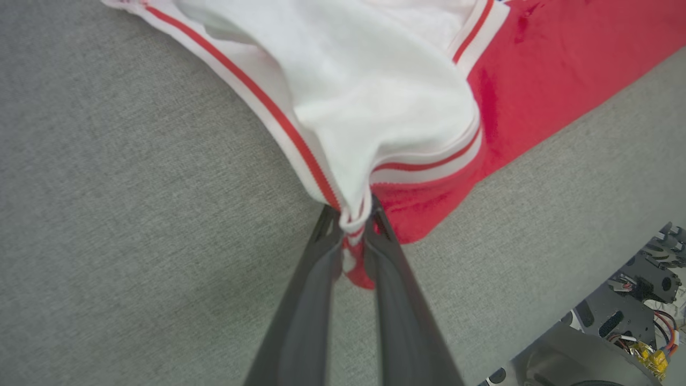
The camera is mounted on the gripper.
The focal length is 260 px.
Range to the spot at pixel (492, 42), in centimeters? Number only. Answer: 13.5
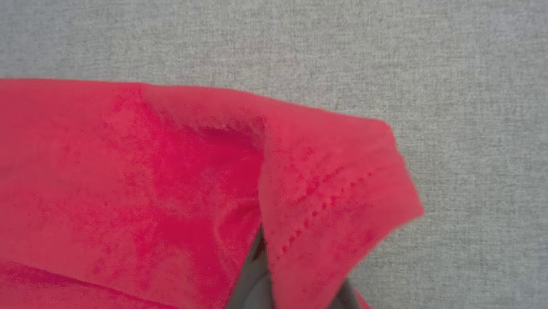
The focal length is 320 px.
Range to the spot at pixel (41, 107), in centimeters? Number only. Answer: 17.1
